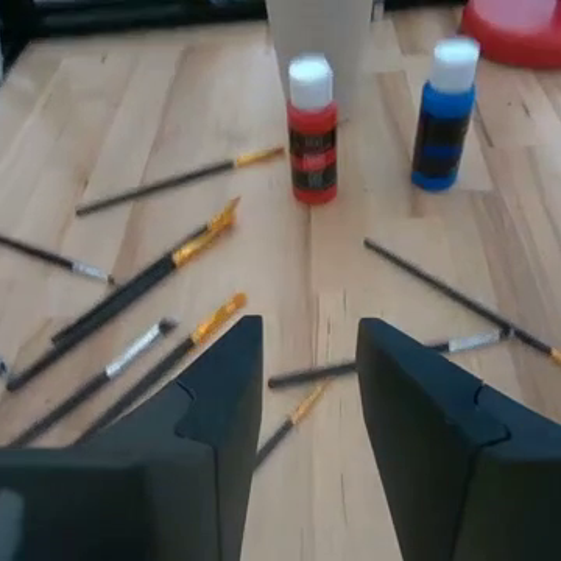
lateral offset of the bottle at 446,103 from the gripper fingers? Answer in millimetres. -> 101 millimetres right
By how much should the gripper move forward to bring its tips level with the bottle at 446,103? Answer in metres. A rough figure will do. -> approximately 0.24 metres
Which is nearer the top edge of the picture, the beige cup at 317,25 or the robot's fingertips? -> the beige cup at 317,25
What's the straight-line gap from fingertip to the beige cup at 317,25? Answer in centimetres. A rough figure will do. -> approximately 32 centimetres
